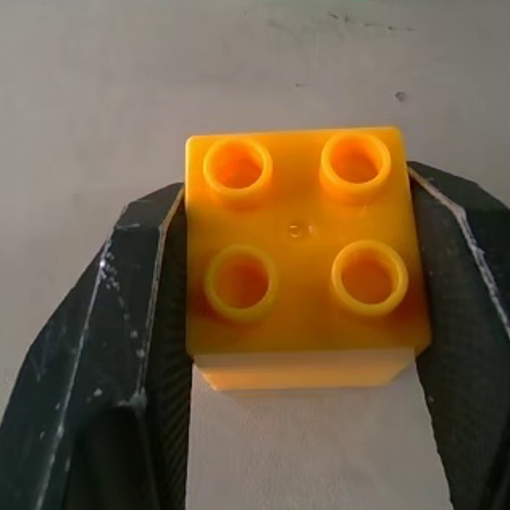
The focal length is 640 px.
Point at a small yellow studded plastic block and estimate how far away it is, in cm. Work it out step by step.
Location: (304, 257)
Endpoints: (301, 131), (310, 388)
Apparent size = sqrt((310 - 301)**2 + (388 - 131)**2) = 257 px
Real size ~ 3.8 cm
Depth = focal length * real size / apparent size = 640 * 3.8 / 257 = 9.5 cm
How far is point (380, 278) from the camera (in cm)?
8.4
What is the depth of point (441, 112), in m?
0.131
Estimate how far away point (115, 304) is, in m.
0.067
